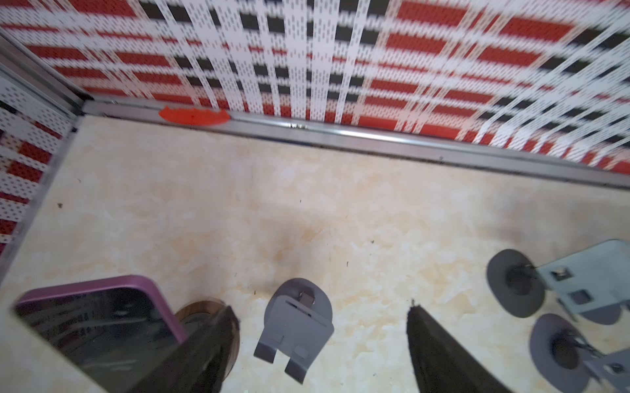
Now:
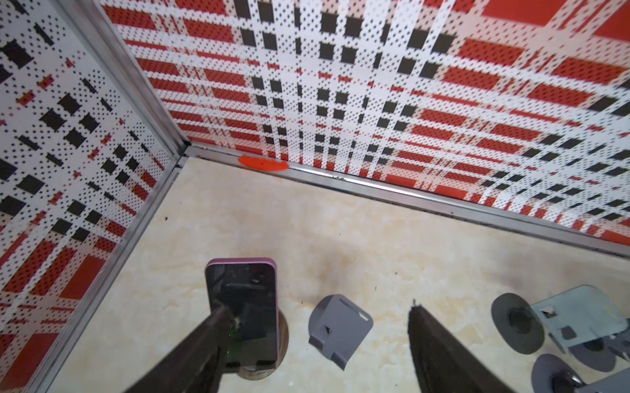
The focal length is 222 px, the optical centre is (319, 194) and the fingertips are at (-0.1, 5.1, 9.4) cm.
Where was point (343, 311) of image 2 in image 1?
[294, 315]
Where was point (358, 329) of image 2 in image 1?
[317, 334]
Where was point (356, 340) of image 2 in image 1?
[316, 345]
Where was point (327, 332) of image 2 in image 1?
[280, 339]
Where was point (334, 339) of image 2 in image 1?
[288, 346]
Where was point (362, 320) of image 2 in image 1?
[321, 326]
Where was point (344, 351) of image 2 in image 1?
[303, 357]
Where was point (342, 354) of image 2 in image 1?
[300, 361]
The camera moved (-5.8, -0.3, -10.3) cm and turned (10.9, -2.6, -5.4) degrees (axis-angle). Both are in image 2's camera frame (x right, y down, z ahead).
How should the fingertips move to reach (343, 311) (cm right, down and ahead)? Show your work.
Same point in image 1: (294, 315)
Lens distortion: small
Without the rotation = (294, 315) rotated by (-10.9, 2.6, 5.4) degrees = (287, 373)
Shift in y = 373 - 311 = 62 px
Pixels from centre = 373 - 194 = 179 px
Depth = (focal length * move down - pixels from centre * move ahead) / shift = (222 * (-0.3) - 179 * (-10.3)) / 62 = (-66.6 - (-1843.7)) / 62 = 1777.1 / 62 = 28.7 cm
Right of the camera: about 3.1 cm
Down from the camera: about 14.2 cm
From the fingertips = (right, down, depth) - fingertips = (3.1, 14.2, 28.7) - (-0.1, 5.1, 9.4) = (3.2, 9.1, 19.3) cm
Between the fingers? no
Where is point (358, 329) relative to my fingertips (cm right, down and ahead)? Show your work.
Same point in image 1: (317, 334)
Lens distortion: small
Without the rotation = (317, 334) rotated by (-10.9, 2.6, 5.4) degrees = (310, 401)
Shift in y = 401 - 329 = 72 px
Pixels from centre = 401 - 194 = 207 px
Depth = (focal length * move down - pixels from centre * move ahead) / shift = (222 * (-0.3) - 207 * (-10.3)) / 72 = (-66.6 - (-2132.1)) / 72 = 2065.5 / 72 = 28.7 cm
Right of the camera: about 5.0 cm
Down from the camera: about 16.5 cm
From the fingertips = (right, down, depth) - fingertips = (5.0, 16.5, 28.7) - (-0.1, 5.1, 9.4) = (5.1, 11.4, 19.3) cm
Between the fingers? no
